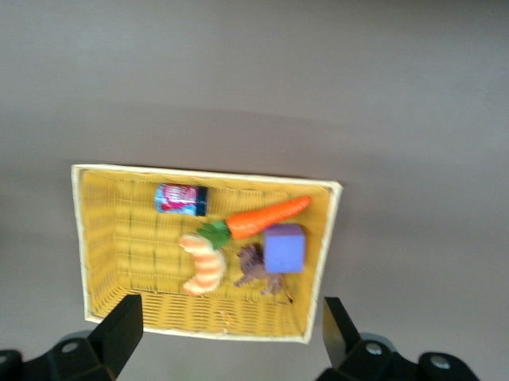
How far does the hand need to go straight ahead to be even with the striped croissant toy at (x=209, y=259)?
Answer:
34.2 centimeters from the fingertips.
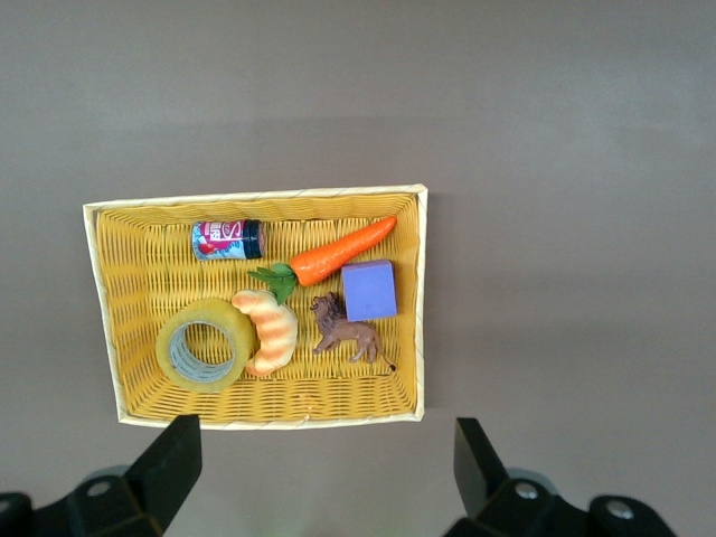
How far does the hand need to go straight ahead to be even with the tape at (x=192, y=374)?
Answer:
38.1 centimeters from the fingertips.
